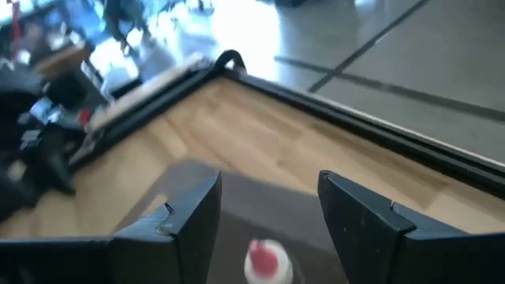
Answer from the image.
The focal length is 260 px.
end effector to the red cap axial	0.019 m
the red cap sideways correction	left by 0.003 m
